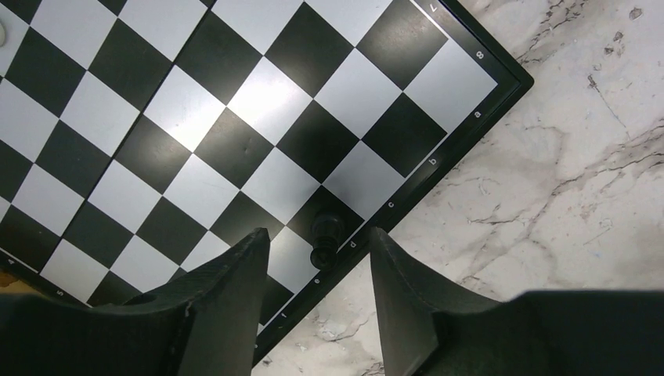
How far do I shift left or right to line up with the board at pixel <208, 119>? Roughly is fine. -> left 6 centimeters
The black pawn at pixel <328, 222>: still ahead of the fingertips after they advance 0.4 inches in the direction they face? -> yes
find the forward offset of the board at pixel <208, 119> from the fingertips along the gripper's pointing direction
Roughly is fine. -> 6 centimeters
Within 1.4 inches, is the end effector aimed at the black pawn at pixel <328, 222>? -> yes
